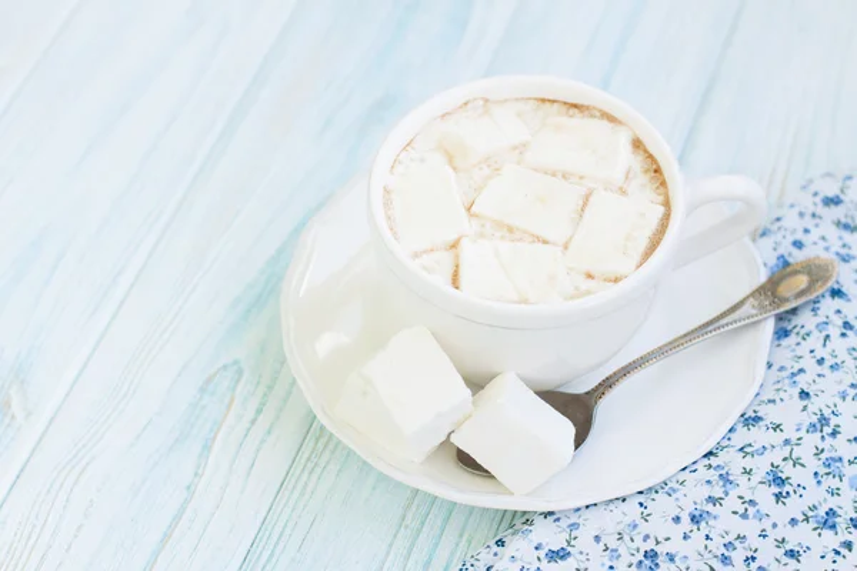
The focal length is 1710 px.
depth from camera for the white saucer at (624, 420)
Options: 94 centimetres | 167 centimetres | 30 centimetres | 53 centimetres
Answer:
53 centimetres
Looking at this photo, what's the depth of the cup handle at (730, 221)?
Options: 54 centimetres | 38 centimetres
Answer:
54 centimetres
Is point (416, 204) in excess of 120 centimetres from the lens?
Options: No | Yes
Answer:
No
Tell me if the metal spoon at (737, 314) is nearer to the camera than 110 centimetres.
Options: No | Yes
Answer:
Yes
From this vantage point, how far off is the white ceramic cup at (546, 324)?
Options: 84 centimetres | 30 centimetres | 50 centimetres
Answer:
50 centimetres
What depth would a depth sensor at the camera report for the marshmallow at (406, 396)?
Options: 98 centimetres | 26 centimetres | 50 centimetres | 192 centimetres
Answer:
50 centimetres
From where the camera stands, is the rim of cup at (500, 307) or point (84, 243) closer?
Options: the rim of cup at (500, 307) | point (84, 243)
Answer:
the rim of cup at (500, 307)
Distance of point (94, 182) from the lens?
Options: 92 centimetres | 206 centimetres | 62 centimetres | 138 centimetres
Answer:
62 centimetres
